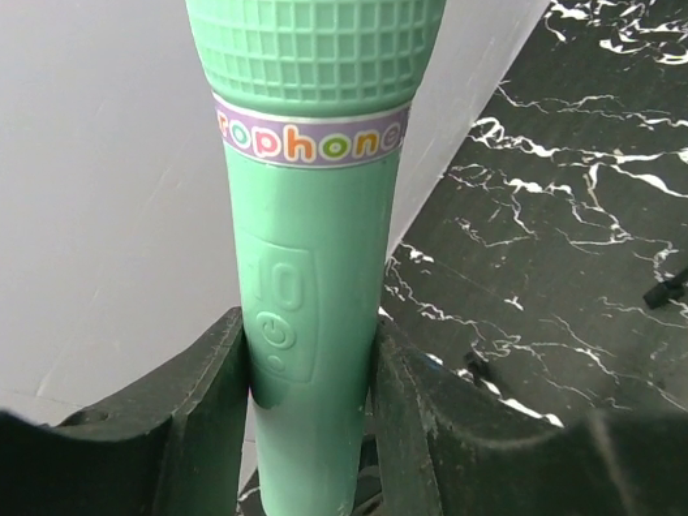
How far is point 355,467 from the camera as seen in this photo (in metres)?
0.153

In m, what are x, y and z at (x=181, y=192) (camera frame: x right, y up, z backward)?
(-0.114, 0.046, -0.352)

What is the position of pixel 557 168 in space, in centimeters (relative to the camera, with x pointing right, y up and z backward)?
(17.6, 7.4, -43.1)

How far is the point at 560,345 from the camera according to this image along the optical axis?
14.99 inches

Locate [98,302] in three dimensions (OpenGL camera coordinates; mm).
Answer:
(-172, -31, -347)

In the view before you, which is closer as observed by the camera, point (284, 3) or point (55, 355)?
point (284, 3)

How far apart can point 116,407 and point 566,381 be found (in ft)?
1.174

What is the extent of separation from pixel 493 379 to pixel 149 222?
282 millimetres

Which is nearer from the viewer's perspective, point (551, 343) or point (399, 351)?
point (399, 351)

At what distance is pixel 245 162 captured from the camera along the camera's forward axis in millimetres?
92

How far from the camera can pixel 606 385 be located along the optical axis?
1.161 ft

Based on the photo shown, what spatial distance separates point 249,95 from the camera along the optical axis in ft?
0.268

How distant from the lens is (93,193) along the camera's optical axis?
1.038ft

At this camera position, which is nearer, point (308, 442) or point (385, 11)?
point (385, 11)

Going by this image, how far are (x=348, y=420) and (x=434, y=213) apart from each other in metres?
0.376

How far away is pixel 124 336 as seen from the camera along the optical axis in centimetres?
36.9

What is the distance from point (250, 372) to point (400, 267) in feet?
1.216

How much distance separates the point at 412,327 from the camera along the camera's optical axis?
460 millimetres

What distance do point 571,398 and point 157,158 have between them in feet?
1.079

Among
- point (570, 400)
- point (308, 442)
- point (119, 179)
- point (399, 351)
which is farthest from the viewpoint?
point (570, 400)

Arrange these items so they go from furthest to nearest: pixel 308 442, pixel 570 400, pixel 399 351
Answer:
pixel 570 400 → pixel 308 442 → pixel 399 351

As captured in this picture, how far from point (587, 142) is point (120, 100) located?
1.163 ft

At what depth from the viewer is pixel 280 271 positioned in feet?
0.335
